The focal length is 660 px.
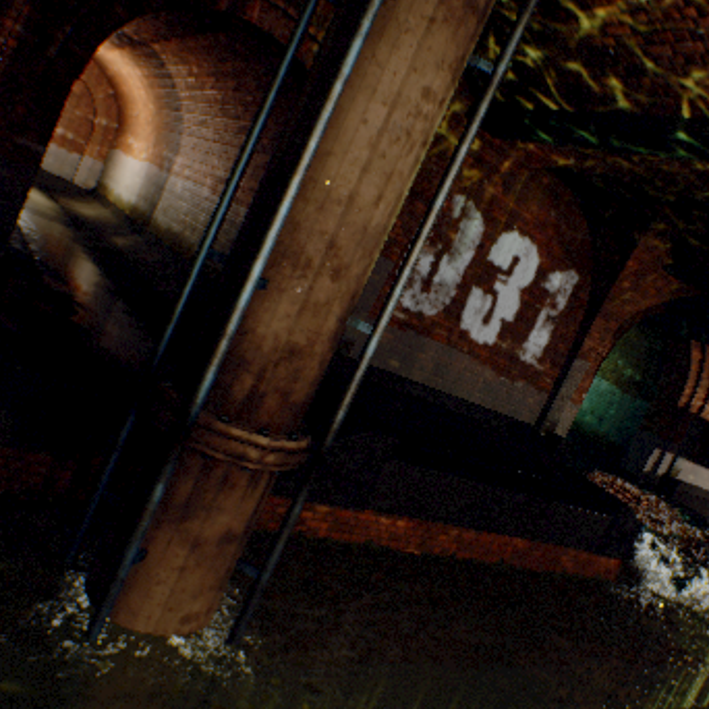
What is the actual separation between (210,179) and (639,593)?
13073mm

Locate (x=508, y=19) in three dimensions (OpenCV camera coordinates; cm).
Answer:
(151, -318, 632)

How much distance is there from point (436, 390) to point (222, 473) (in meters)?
6.45

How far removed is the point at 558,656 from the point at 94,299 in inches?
390

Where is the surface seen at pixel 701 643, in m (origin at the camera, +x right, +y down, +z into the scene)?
(8.14, 6.81, 14.20)

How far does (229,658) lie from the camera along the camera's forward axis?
17.2 ft

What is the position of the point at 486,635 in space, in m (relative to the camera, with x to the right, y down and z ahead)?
(2.14, 4.53, 10.25)

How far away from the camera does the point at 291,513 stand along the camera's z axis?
5.30m

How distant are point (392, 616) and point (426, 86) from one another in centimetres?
709

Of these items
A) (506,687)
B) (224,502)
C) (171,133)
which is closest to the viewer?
(224,502)

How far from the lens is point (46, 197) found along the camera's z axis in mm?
22979

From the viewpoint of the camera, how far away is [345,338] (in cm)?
984

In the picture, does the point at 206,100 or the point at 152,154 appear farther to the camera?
the point at 152,154

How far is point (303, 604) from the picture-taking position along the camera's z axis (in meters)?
8.33

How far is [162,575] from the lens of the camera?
509cm

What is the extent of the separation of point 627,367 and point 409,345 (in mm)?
8871

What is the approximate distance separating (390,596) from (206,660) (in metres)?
2.45

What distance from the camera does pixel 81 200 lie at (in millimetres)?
24771

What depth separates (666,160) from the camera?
24.0 feet

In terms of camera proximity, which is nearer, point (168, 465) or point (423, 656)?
point (168, 465)

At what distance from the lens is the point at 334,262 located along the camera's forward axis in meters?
4.85

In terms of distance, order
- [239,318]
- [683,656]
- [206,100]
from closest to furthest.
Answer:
[239,318]
[683,656]
[206,100]

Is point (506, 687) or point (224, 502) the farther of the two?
point (506, 687)
